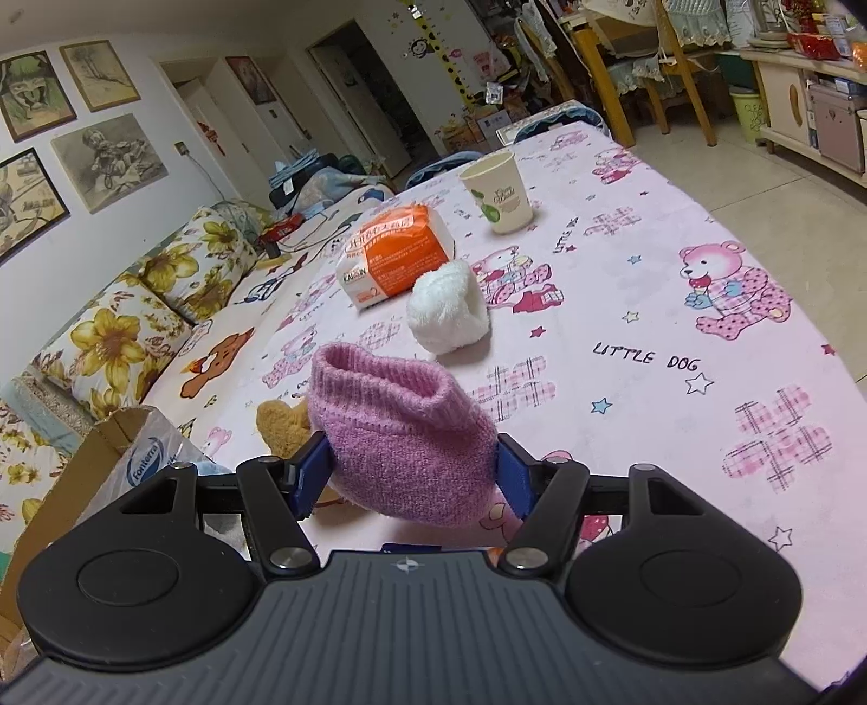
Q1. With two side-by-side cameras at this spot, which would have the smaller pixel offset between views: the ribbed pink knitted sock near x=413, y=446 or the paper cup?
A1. the paper cup

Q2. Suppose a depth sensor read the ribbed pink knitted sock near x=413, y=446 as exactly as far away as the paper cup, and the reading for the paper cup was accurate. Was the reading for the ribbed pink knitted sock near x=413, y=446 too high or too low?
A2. too high

